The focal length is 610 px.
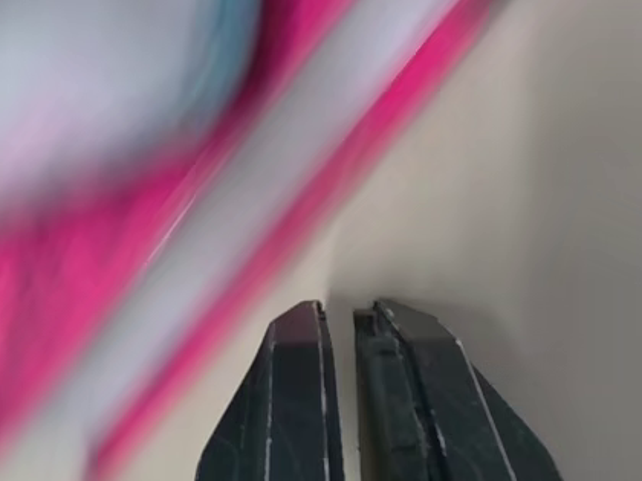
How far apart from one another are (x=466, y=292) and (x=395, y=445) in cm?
3.8

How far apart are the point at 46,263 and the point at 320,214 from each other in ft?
0.18

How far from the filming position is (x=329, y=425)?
0.207ft

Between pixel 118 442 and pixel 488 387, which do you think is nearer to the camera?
pixel 488 387

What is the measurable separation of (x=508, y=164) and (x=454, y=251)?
0.052ft

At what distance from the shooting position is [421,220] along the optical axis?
101mm

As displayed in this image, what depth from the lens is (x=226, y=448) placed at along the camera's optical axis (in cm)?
6.3

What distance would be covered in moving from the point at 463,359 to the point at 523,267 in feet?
0.09

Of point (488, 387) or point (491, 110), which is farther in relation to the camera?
point (491, 110)

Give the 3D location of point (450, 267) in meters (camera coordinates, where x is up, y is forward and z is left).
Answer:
(-0.004, 0.098, -0.021)

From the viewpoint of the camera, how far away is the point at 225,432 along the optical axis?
0.07m

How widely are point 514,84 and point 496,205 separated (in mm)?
19

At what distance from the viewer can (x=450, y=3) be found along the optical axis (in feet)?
0.32

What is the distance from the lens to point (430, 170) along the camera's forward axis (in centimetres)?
10.1

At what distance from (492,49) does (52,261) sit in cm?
8.7

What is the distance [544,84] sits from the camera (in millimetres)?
94

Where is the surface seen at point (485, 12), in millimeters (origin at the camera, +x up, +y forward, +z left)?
(36, 98, -26)

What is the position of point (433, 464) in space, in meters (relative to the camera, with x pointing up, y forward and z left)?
(-0.023, 0.061, -0.011)

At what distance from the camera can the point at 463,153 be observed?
9.9 cm

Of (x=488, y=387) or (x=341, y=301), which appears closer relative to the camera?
(x=488, y=387)

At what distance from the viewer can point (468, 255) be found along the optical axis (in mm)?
96
